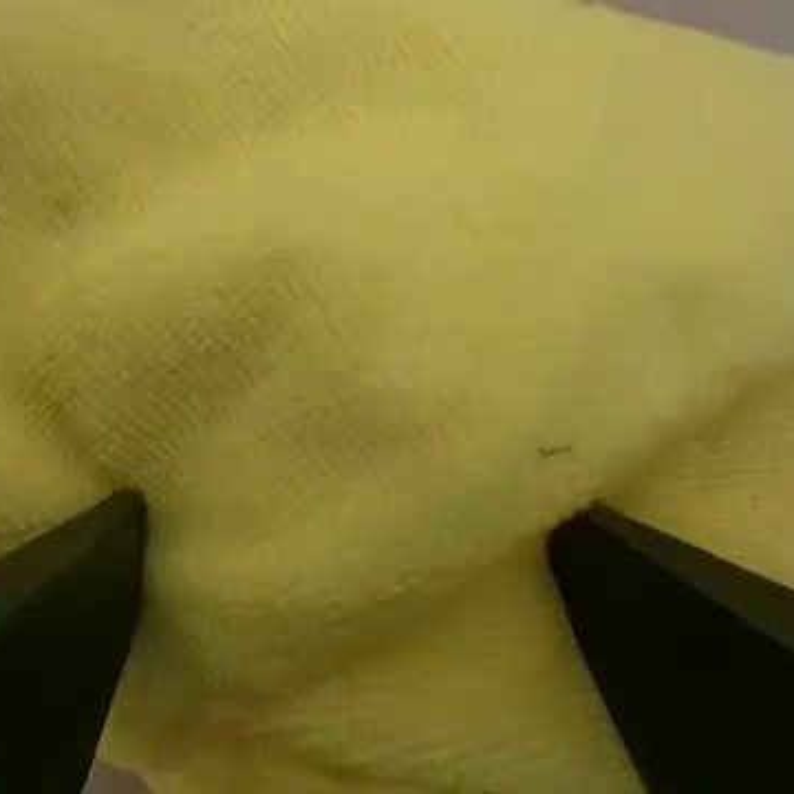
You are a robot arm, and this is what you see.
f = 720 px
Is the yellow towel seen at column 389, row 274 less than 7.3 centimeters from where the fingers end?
Yep.
